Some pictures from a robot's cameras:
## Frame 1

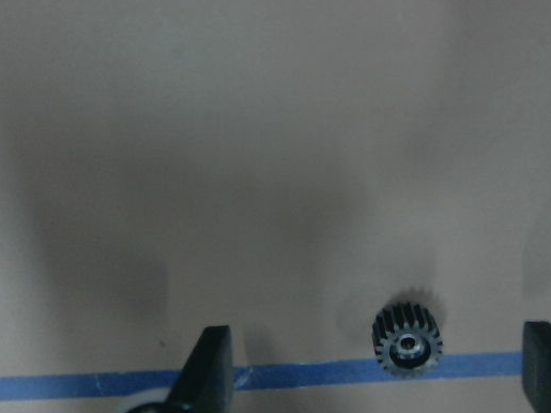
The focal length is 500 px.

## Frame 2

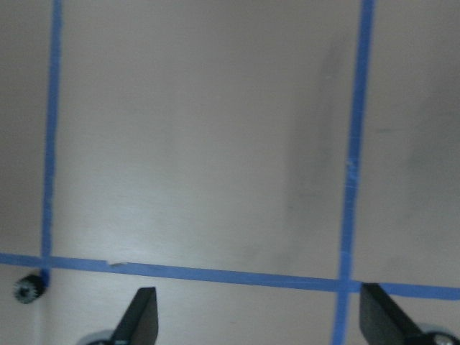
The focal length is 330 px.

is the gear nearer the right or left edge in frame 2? left
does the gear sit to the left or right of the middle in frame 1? right
